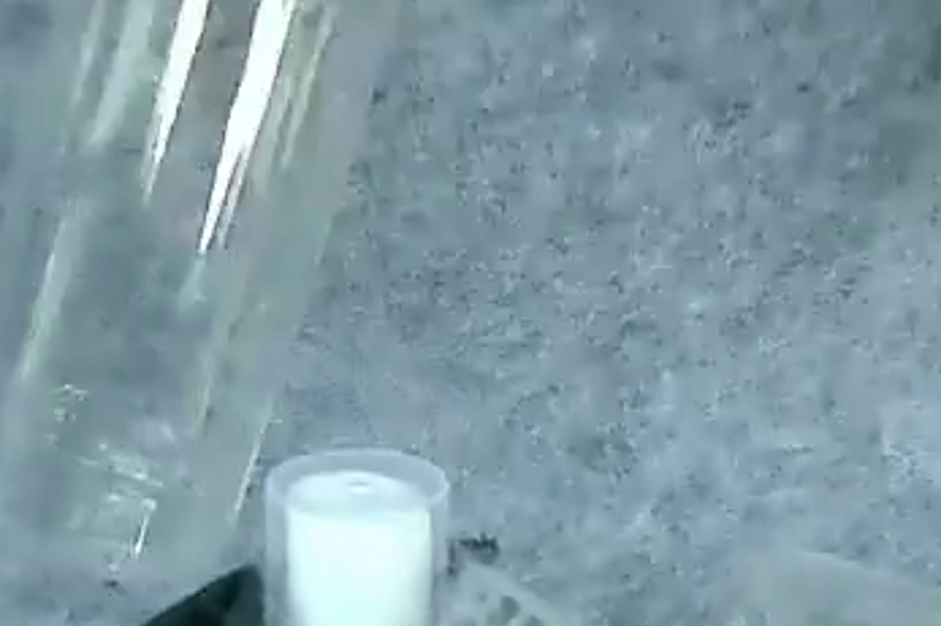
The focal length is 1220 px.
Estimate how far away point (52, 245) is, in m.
0.188
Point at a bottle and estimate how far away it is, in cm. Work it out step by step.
Position in the image: (229, 1)
Endpoints: (20, 129), (335, 207)
Span in the image = sqrt((335 - 20)^2 + (207 - 129)^2) = 325 px
Actual span: about 4.9 cm
Distance from the camera = focal length * actual span / span in the image = 1220 * 4.9 / 325 = 18.4 cm
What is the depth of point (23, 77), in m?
0.182
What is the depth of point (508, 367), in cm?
18.3
